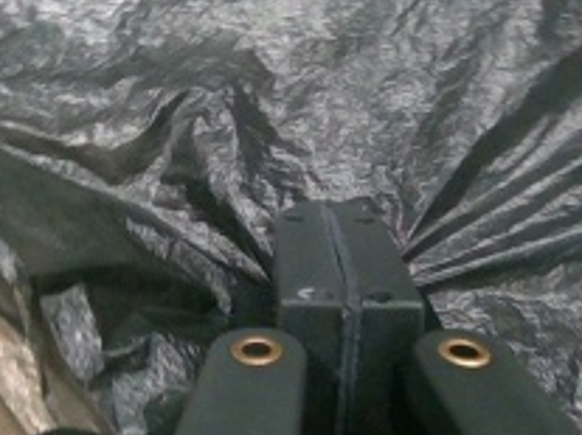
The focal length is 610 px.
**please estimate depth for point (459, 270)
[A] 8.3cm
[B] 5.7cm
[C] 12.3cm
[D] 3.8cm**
C

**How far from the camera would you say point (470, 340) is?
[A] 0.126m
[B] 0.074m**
B

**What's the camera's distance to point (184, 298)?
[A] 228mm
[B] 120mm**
B

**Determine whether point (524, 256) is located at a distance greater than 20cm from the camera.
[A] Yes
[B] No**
B

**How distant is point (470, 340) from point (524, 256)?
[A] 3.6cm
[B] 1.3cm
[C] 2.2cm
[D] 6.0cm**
D

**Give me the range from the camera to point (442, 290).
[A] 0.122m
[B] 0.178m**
A

